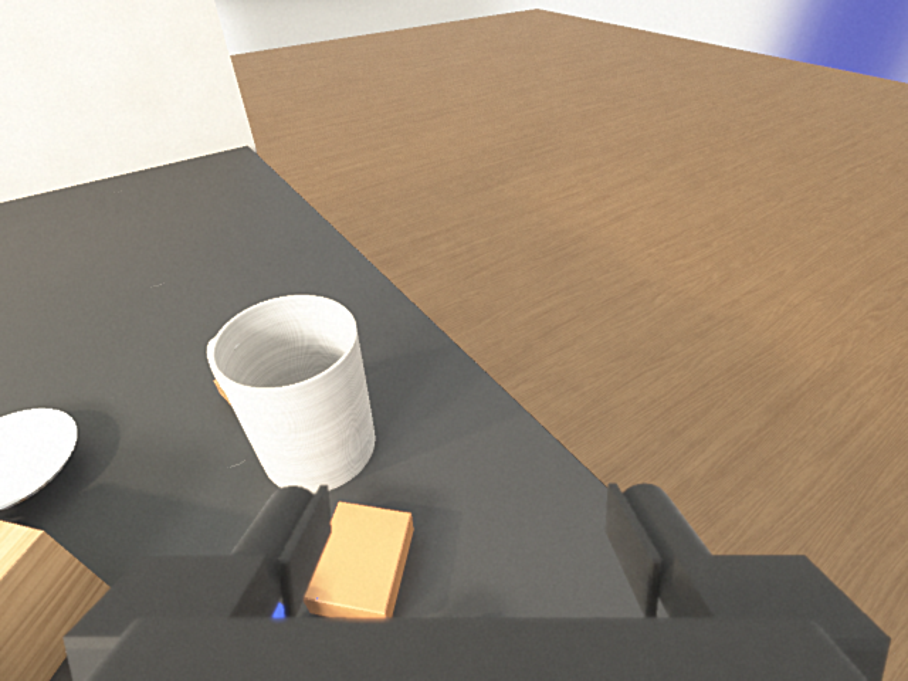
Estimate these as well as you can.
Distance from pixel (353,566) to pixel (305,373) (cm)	15.3
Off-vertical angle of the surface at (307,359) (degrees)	1
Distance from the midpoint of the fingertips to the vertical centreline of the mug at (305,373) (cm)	19.5
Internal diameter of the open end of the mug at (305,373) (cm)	8.3
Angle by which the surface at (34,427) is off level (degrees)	40
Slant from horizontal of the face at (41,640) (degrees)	90
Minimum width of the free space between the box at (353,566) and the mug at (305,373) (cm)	2.5
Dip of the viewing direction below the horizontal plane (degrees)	42
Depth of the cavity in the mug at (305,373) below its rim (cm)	10.5
